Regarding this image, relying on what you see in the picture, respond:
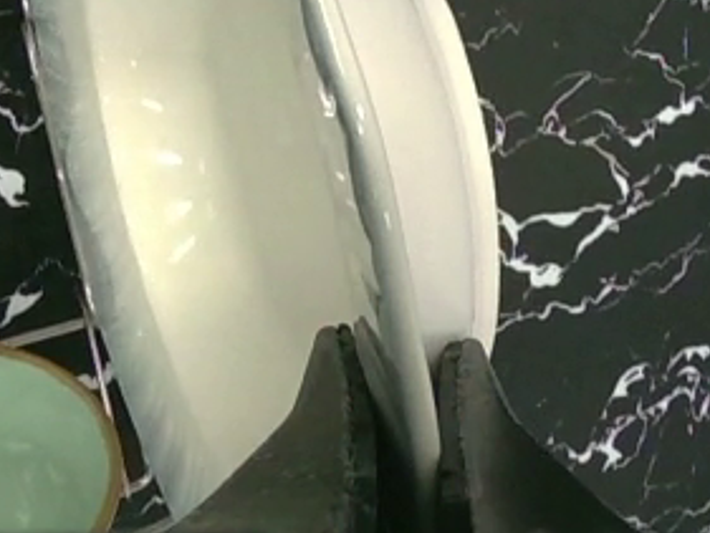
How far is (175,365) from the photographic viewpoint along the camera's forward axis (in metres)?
0.25

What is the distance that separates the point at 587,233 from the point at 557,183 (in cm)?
3.5

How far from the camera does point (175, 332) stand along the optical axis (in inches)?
9.86

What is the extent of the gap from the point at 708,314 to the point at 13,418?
0.39 m

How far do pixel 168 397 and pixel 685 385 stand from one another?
1.225ft

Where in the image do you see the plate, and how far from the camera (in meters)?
(213, 89), 0.222 meters

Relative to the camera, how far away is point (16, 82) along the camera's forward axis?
33.3 cm

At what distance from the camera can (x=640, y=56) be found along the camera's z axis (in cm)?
48.3

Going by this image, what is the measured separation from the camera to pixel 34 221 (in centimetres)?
34.4

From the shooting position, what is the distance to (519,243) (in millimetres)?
461

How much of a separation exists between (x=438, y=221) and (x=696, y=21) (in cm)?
42.2

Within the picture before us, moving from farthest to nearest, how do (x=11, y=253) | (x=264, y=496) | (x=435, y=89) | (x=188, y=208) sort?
(x=11, y=253)
(x=188, y=208)
(x=435, y=89)
(x=264, y=496)

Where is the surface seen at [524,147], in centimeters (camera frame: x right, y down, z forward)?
(7.8, -5.5, 45.2)

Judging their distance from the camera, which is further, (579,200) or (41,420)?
(579,200)

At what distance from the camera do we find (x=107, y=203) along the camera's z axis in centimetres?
25.4

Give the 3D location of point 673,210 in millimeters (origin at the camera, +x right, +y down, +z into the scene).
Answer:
(169, -30, 515)

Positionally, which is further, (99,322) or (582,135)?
(582,135)

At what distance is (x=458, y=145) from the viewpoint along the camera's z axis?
5.40 inches
